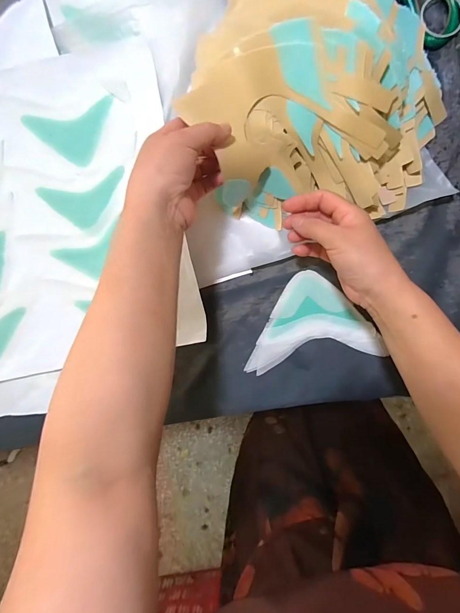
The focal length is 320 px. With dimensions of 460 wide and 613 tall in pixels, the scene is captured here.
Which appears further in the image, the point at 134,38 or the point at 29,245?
the point at 29,245

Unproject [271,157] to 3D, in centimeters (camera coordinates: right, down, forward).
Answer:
(4.7, -16.8, 34.7)

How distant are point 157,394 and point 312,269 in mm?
256

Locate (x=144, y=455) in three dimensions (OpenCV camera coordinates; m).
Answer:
(-0.061, 0.107, 0.254)

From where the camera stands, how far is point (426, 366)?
0.925 ft

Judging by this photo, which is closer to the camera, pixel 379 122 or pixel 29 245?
pixel 379 122

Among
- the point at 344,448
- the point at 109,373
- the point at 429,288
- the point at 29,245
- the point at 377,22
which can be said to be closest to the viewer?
the point at 109,373

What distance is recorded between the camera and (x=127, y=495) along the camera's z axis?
23.5 centimetres

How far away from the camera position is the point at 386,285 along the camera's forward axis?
0.939 ft

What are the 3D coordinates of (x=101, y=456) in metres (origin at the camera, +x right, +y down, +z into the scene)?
(-0.084, 0.099, 0.234)

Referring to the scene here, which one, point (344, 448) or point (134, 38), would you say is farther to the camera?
point (344, 448)

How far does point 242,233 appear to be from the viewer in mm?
417

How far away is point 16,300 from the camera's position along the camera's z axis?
468 mm

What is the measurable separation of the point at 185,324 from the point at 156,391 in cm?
15.5

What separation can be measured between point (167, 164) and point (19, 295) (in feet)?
1.066

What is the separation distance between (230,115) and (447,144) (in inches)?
10.82

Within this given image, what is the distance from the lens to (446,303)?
406 millimetres

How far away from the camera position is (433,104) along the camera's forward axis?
1.170 ft

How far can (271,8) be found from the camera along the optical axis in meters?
0.299

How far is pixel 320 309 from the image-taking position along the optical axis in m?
0.430

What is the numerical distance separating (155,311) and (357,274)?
184 mm

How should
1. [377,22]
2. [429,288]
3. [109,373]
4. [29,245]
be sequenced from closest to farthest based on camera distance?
[109,373], [377,22], [429,288], [29,245]
